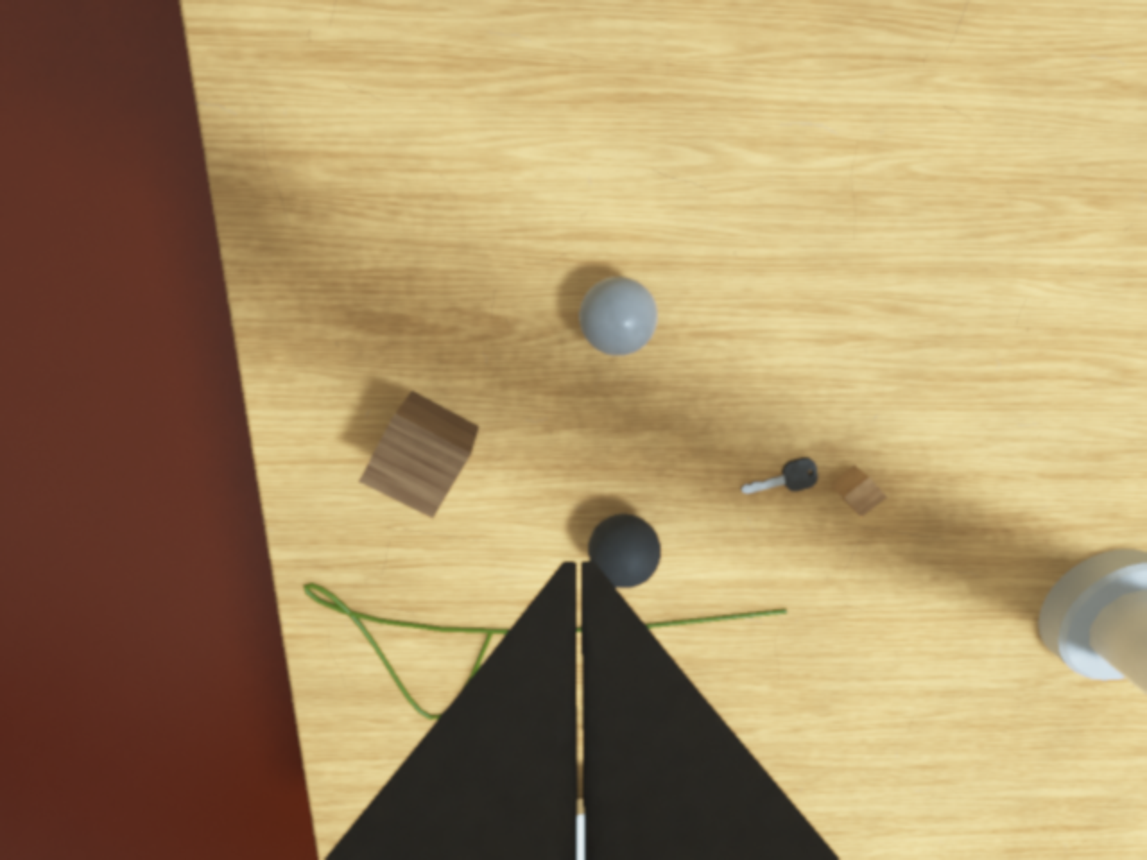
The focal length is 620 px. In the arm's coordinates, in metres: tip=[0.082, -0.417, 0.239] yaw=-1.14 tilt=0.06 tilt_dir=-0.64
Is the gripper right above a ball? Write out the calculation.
Ball: at (619, 316)
Going straight down, the gripper lands at: (555, 337)
Offset right in the picture ≈ 0.030 m
Offset up in the picture ≈ 0.017 m
Picture right, in the arm's axes = (cos(yaw), sin(yaw)) = (cos(-1.14), sin(-1.14)) = (0.418, -0.909)
Picture up, in the arm's axes = (-sin(yaw), cos(yaw)) = (0.909, 0.418)
Move = offset right × picture right + offset up × picture up = 0.030 × (0.418, -0.909) + 0.017 × (0.909, 0.418) = (0.028, -0.020) m
Target = tip + move = (0.082, -0.417) + (0.028, -0.020) = (0.110, -0.437) m
Distance to move = √(0.028² + (-0.020)²) = 0.034 m
Lined up (within 0.02 m)? 0.034 ≥ 0.02, so no
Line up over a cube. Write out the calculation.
Cube: at (420, 454)
Going straight down, the gripper lands at: (555, 337)
Offset right in the picture ≈ -0.070 m
Offset up in the picture ≈ -0.050 m
Picture right, in the arm's axes = (cos(yaw), sin(yaw)) = (cos(-1.14), sin(-1.14)) = (0.418, -0.909)
Picture up, in the arm's axes = (-sin(yaw), cos(yaw)) = (0.909, 0.418)
Move = offset right × picture right + offset up × picture up = -0.070 × (0.418, -0.909) + (-0.050) × (0.909, 0.418) = (-0.075, 0.043) m
Target = tip + move = (0.082, -0.417) + (-0.075, 0.043) = (0.007, -0.374) m
Distance to move = √((-0.075)² + 0.043²) = 0.086 m
Lined up already (within 0.02 m)? 0.086 ≥ 0.02, so no
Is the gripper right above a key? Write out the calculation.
Key: at (789, 477)
Going straight down, the gripper lands at: (555, 337)
Offset right in the picture ≈ 0.137 m
Offset up in the picture ≈ -0.086 m
Picture right, in the arm's axes = (cos(yaw), sin(yaw)) = (cos(-1.14), sin(-1.14)) = (0.418, -0.909)
Picture up, in the arm's axes = (-sin(yaw), cos(yaw)) = (0.909, 0.418)
Move = offset right × picture right + offset up × picture up = 0.137 × (0.418, -0.909) + (-0.086) × (0.909, 0.418) = (-0.021, -0.160) m
Target = tip + move = (0.082, -0.417) + (-0.021, -0.160) = (0.061, -0.577) m
Distance to move = √((-0.021)² + (-0.160)²) = 0.161 m
Lined up (within 0.02 m)? 0.161 ≥ 0.02, so no
